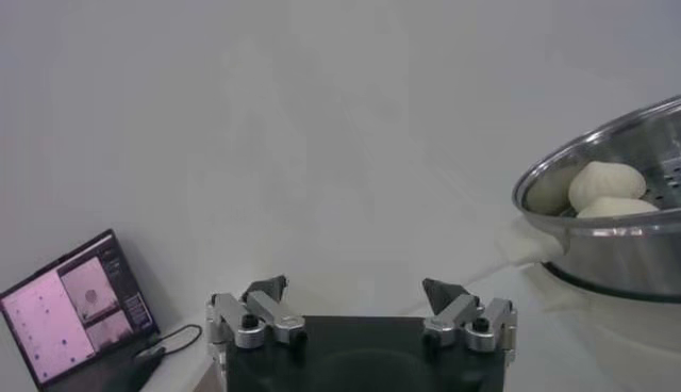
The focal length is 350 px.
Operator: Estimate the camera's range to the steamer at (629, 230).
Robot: Depth: 25.1 cm.
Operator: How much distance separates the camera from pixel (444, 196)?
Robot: Estimated at 68.2 cm.
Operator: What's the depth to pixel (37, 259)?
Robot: Estimated at 81.0 cm.
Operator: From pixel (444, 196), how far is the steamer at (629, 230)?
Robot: approx 43.2 cm
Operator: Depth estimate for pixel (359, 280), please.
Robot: Pixel (359, 280) sits about 73.0 cm away.
